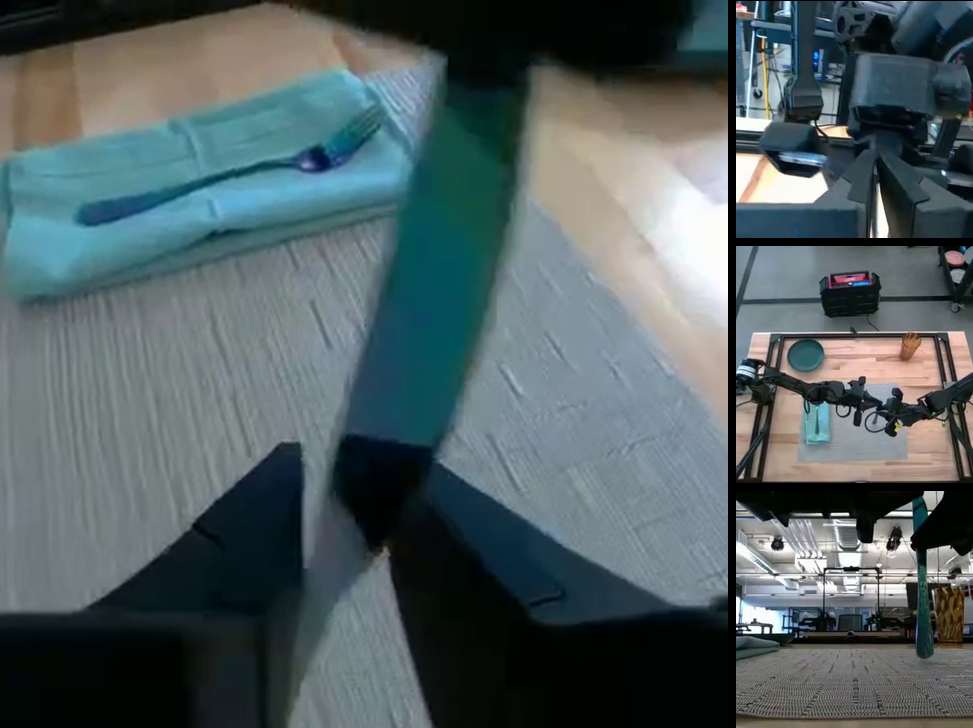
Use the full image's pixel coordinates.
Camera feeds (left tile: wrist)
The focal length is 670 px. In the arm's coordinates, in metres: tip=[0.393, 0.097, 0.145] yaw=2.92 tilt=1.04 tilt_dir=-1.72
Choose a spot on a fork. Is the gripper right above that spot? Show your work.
Fork: pixel (229, 175)
Going straight down, the gripper lands at: (384, 696)
Error right in the image ≈ -0.066 m
Error up in the image ≈ 0.270 m
Image right, in the arm's axes = (cos(yaw), sin(yaw)) = (cos(2.92), sin(2.92)) = (-0.976, 0.220)
Image up, in the arm's axes = (-sin(yaw), cos(yaw)) = (-0.220, -0.976)
Move = error right · image right + error up · image up = -0.066 · (-0.976, 0.220) + 0.270 · (-0.220, -0.976) = (0.005, -0.278) m
Target = tip + move = (0.393, 0.097) + (0.005, -0.278) = (0.398, -0.181) m
Distance to move = √(0.005² + (-0.278)²) = 0.278 m
Lined up (within 0.02 m)? 0.278 ≥ 0.02, so no
